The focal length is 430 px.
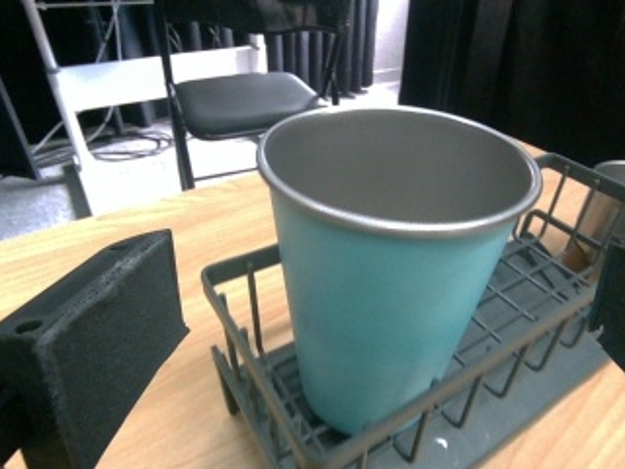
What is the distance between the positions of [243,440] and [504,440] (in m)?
0.13

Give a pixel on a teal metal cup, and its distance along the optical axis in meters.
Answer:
(391, 264), 0.104 meters

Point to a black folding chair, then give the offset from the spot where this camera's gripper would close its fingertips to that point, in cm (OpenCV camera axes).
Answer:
(235, 100), offset (-21.4, -35.1, 99.4)

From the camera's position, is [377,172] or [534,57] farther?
[534,57]

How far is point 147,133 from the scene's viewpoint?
196.2 cm

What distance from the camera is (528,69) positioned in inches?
51.04

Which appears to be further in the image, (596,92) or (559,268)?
(596,92)

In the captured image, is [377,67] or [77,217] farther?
[377,67]

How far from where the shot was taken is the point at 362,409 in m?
0.16

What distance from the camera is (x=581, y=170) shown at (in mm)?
247

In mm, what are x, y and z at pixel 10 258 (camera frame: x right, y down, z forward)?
(-231, 19, 343)

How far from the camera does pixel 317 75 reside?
2.18 metres

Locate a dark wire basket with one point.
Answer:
[520, 333]

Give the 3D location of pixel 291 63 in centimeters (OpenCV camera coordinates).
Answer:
(-9.6, -83.6, 208.5)

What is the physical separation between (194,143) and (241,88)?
746 mm

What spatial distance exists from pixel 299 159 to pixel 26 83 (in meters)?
1.93

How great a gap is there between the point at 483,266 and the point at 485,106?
1.54 m

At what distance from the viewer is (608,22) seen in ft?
3.45

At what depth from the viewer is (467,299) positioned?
4.94 inches

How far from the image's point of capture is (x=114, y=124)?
1.92 meters
